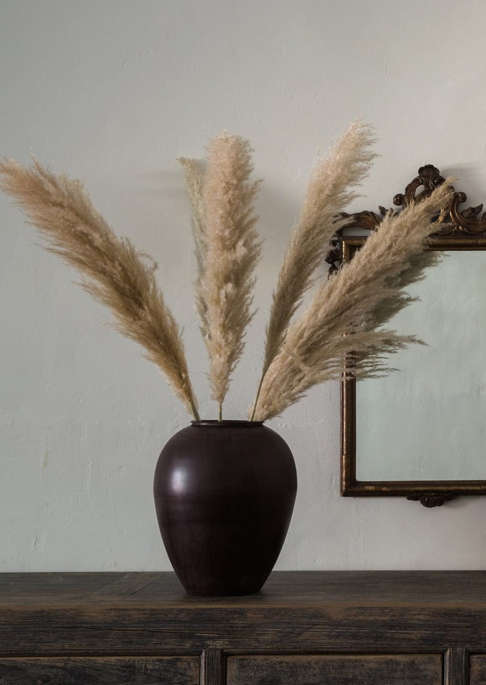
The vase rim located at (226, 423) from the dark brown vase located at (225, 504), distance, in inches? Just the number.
5.9
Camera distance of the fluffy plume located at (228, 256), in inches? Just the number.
80.3
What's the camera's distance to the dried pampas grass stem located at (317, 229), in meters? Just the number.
2.111
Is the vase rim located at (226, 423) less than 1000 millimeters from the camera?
nope
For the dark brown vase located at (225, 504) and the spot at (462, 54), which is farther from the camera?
spot at (462, 54)
